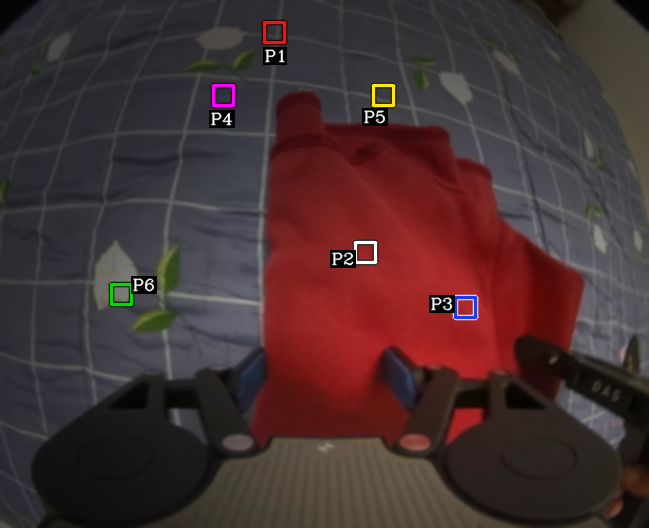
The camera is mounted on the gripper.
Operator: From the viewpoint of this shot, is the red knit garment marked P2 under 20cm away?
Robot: Yes.
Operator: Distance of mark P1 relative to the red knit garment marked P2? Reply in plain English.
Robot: It comes to 25.8cm.
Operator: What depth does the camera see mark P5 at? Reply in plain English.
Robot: Approximately 25.2cm.
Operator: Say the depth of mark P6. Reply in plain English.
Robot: Close to 17.8cm.
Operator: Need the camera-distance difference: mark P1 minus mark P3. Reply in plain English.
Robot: Just about 6.9cm.
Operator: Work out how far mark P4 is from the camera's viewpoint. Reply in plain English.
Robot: Approximately 22.0cm.
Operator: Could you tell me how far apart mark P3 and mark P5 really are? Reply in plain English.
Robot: 20.6cm or so.
